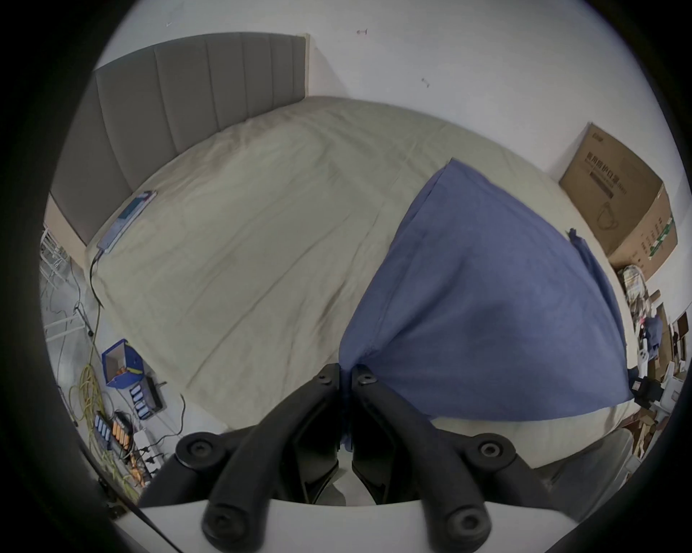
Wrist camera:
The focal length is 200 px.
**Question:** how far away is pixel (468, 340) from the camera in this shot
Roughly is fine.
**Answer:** about 0.16 meters

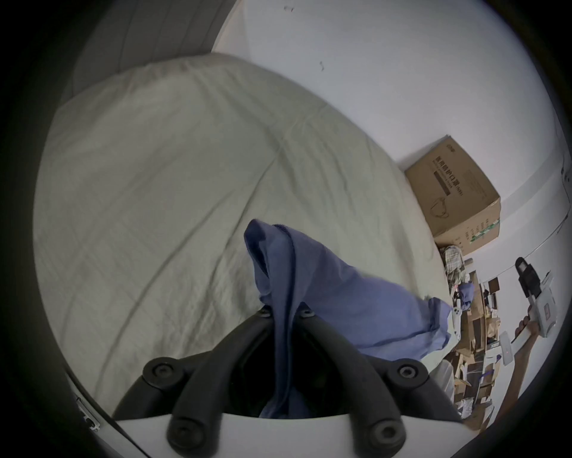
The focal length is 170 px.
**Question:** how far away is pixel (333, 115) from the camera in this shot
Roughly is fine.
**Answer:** about 0.51 meters

